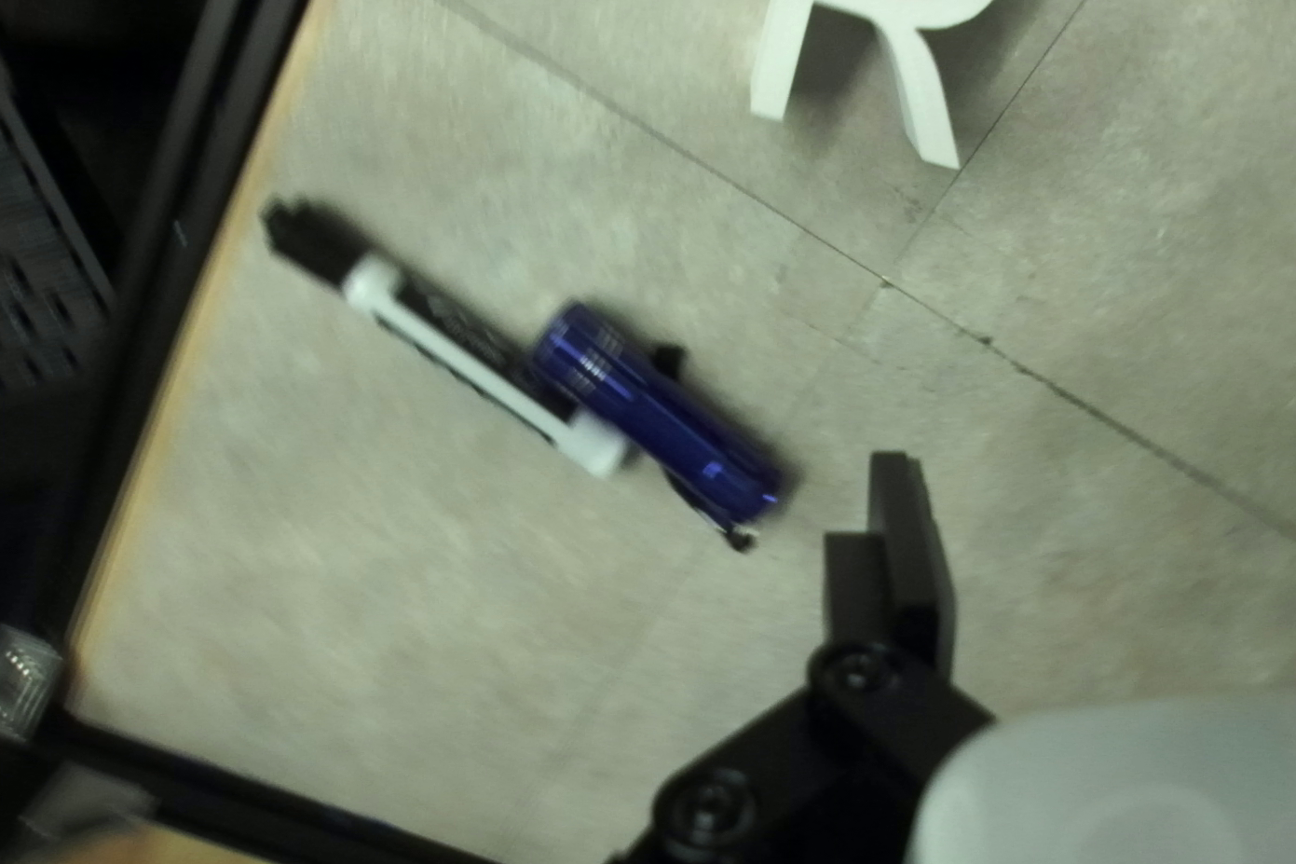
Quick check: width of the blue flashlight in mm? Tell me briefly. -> The blue flashlight is approximately 22 mm in width.
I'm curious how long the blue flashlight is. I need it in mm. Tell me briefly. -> Measured along its longest side, the blue flashlight is about 88 mm.
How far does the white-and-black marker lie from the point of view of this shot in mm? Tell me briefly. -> Relative to the camera, the white-and-black marker sits at a depth of 301 mm.
